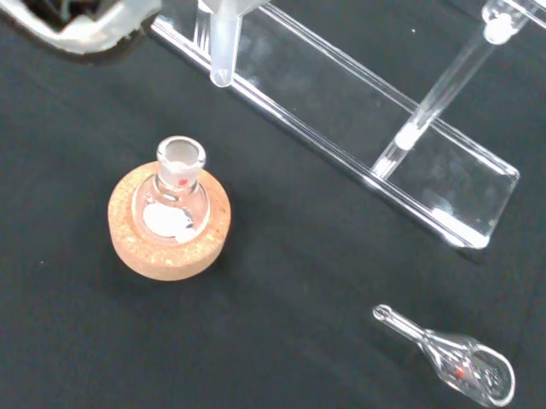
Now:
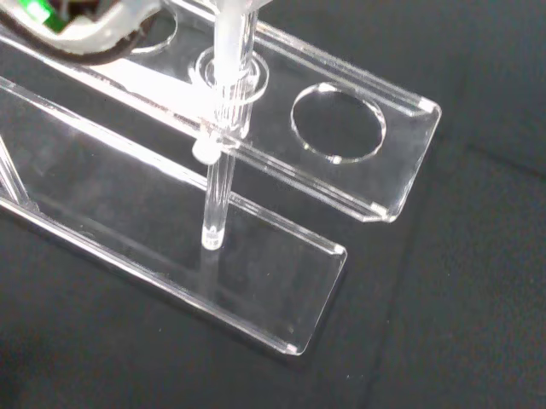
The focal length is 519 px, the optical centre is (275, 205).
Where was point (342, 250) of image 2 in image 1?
[514, 171]
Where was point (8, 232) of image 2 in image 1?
[233, 101]
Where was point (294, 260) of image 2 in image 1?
[471, 172]
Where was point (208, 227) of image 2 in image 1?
[414, 124]
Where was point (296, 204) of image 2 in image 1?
[472, 127]
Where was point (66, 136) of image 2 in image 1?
[278, 33]
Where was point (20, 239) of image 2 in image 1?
[243, 109]
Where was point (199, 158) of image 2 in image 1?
[486, 34]
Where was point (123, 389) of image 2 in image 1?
[331, 245]
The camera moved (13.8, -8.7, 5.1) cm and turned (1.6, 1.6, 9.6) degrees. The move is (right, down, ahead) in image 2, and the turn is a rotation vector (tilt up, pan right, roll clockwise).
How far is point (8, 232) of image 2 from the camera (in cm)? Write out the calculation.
In image 1: (233, 101)
Lens distortion: small
With the camera's turn undone = (233, 101) rotated by (-1.6, -1.6, -9.6) degrees = (203, 125)
Parallax in x = 203 - 8 = 195 px
Pixels from centre = 203 - 275 = -72 px
Depth = (focal length * move right - pixels from centre * move ahead) / parallax = (519 * 13.8 - (-72) * 5.1) / 195 = (7162.2 - (-367.2)) / 195 = 7529.4 / 195 = 38.6 cm
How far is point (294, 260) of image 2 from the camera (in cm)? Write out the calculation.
In image 1: (471, 172)
Lens distortion: small
With the camera's turn undone = (471, 172) rotated by (-1.6, -1.6, -9.6) degrees = (447, 156)
Parallax in x = 447 - 294 = 153 px
Pixels from centre = 447 - 275 = 172 px
Depth = (focal length * move right - pixels from centre * move ahead) / parallax = (519 * 13.8 - 172 * 5.1) / 153 = (7162.2 - 877.2) / 153 = 6285 / 153 = 41.1 cm
